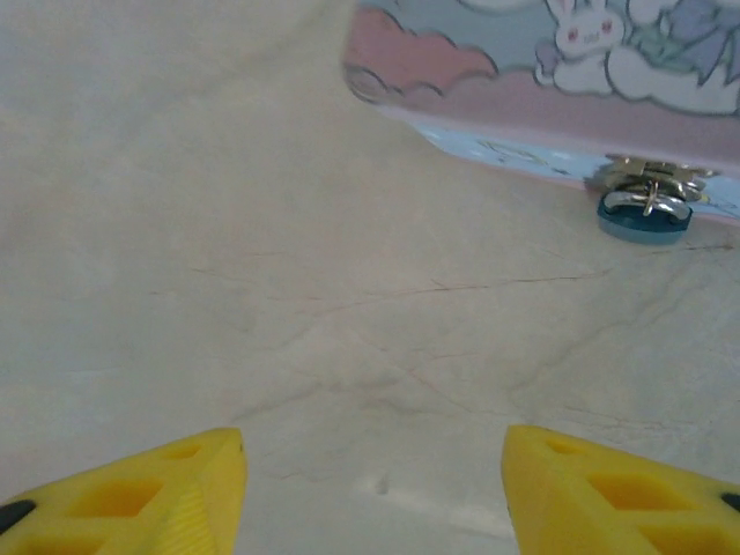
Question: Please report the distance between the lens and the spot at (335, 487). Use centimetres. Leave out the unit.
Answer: 21.4

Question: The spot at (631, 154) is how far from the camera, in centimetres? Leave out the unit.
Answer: 9.6

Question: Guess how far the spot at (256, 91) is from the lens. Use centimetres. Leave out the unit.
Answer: 24.6

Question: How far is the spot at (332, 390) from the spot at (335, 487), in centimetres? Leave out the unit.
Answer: 4.6

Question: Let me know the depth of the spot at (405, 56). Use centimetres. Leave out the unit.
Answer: 12.1

